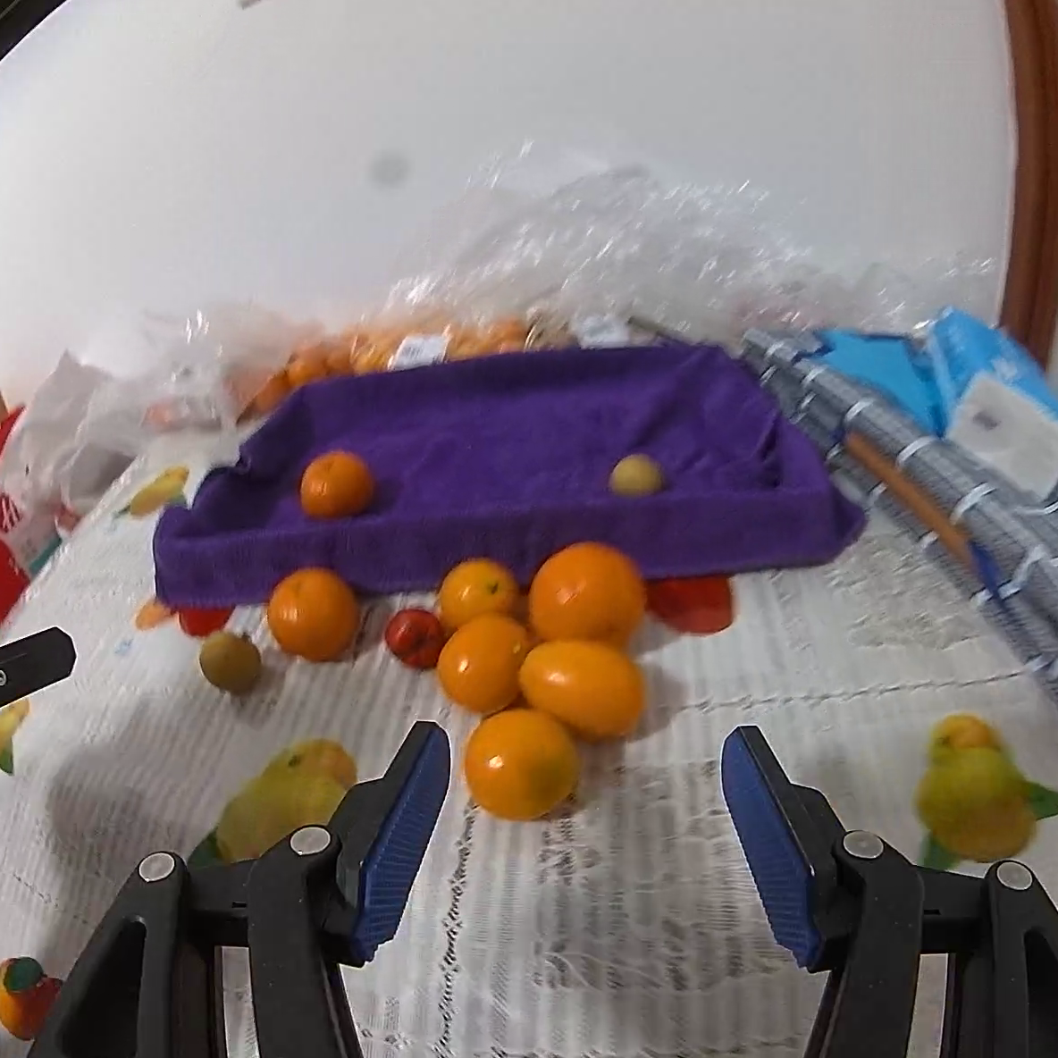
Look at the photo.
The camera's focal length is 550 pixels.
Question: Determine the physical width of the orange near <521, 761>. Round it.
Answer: 3 centimeters

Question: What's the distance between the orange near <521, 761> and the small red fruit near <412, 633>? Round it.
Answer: 8 centimeters

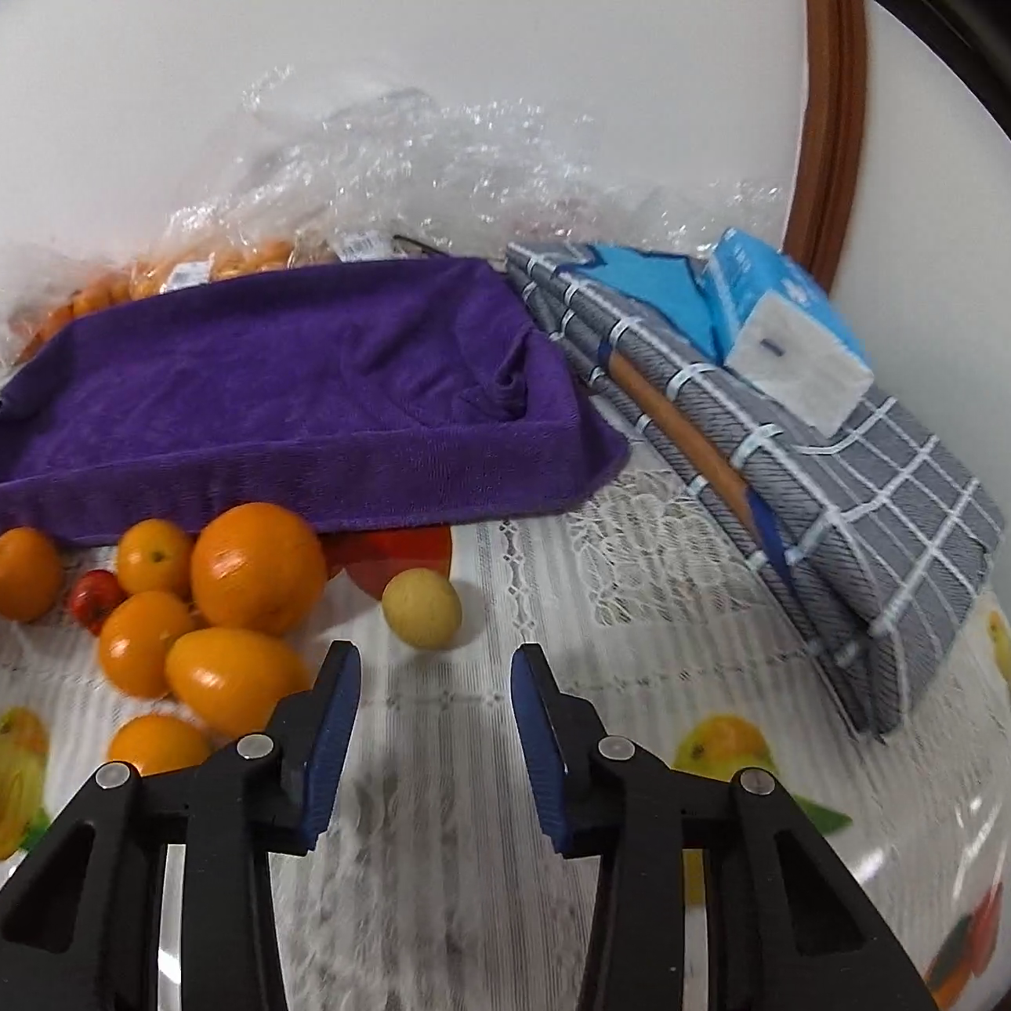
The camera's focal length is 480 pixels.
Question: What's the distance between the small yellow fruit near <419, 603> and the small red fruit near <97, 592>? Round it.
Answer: 12 centimeters

